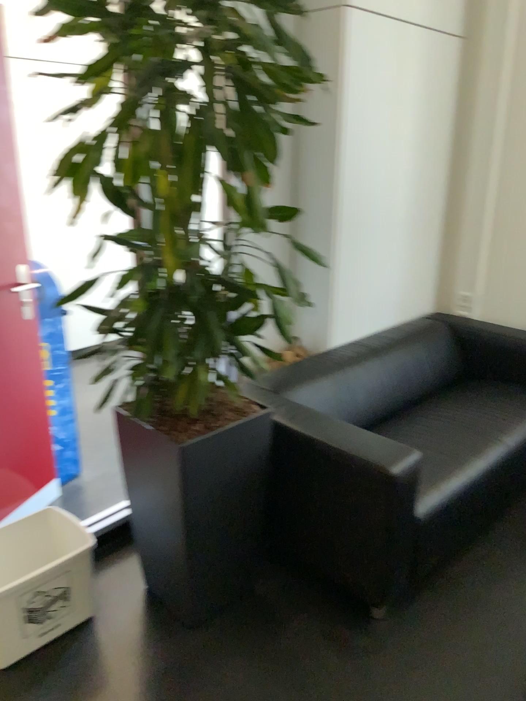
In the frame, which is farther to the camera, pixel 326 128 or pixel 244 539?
pixel 326 128

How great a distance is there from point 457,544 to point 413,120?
2011 millimetres

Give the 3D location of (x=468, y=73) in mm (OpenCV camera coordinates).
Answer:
(1125, -1465, 3188)

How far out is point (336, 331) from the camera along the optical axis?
2.90 m

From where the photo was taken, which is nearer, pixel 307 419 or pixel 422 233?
pixel 307 419

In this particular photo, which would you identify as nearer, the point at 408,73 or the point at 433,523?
the point at 433,523

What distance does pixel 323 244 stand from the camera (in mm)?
2754

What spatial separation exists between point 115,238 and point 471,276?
238 cm

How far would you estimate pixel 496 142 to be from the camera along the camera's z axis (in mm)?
3141

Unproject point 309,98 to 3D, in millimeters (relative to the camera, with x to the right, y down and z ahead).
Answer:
(210, -1075, 2574)

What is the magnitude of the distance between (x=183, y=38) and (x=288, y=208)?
53 cm

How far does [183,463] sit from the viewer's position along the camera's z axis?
1.81 meters

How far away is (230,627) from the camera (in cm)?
204

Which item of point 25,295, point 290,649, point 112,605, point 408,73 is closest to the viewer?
point 290,649

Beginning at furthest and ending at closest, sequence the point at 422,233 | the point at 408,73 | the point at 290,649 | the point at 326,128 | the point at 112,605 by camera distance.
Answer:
the point at 422,233, the point at 408,73, the point at 326,128, the point at 112,605, the point at 290,649

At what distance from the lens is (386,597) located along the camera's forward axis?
1999mm

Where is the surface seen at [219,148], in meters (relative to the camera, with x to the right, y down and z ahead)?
(-0.11, -0.48, 1.45)

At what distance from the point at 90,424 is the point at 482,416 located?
214 centimetres

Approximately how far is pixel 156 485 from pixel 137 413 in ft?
0.81

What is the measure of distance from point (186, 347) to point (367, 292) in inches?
59.9

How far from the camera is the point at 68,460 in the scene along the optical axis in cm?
274

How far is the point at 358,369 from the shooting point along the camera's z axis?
2648 mm

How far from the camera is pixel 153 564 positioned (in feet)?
7.14
